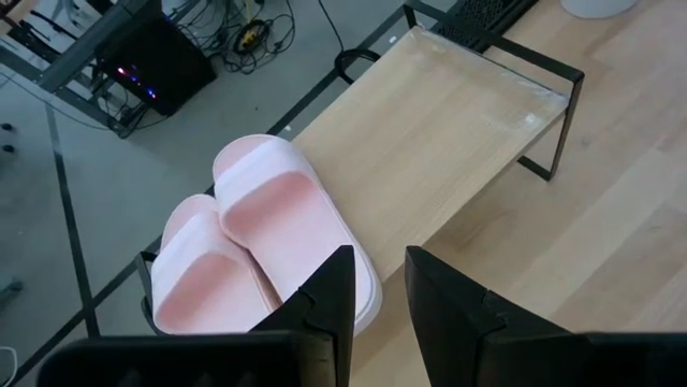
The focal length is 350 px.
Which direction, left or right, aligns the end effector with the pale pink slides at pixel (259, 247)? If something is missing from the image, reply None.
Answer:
Left
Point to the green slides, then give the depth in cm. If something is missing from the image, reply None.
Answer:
None
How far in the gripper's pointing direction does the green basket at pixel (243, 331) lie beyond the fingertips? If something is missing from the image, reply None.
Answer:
None
